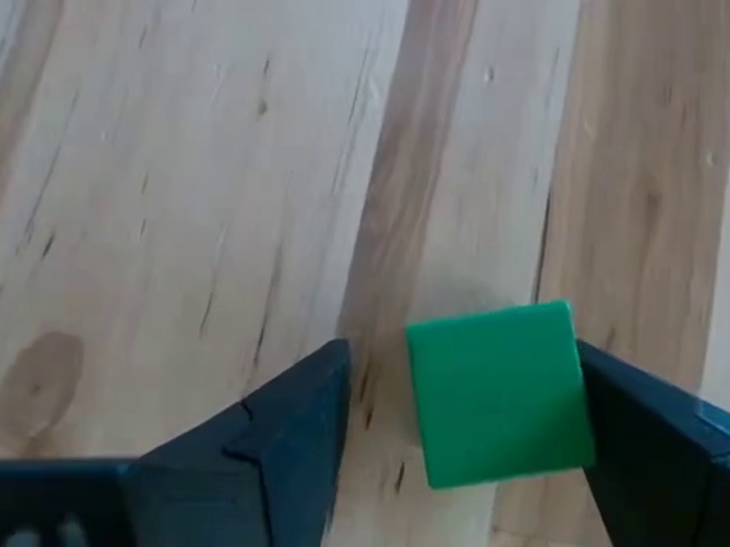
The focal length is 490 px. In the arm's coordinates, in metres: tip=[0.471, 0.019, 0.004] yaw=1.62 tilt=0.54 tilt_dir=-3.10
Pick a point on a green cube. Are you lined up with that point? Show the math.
Green cube: at (501, 391)
Spot straight below the gripper: (462, 358)
Offset right in the image ≈ 0.006 m
Offset up in the image ≈ -0.005 m
Image right, in the arm's axes = (cos(yaw), sin(yaw)) = (cos(1.62), sin(1.62)) = (-0.049, 0.999)
Image up, in the arm's axes = (-sin(yaw), cos(yaw)) = (-0.999, -0.049)
Move = offset right · image right + offset up · image up = 0.006 · (-0.049, 0.999) + (-0.005) · (-0.999, -0.049) = (0.005, 0.006) m
Goal = tip + move = (0.471, 0.019) + (0.005, 0.006) = (0.476, 0.025) m
Length of the move = √(0.005² + 0.006²) = 0.008 m
Lined up (within 0.02 m)? 0.008 < 0.02, so yes
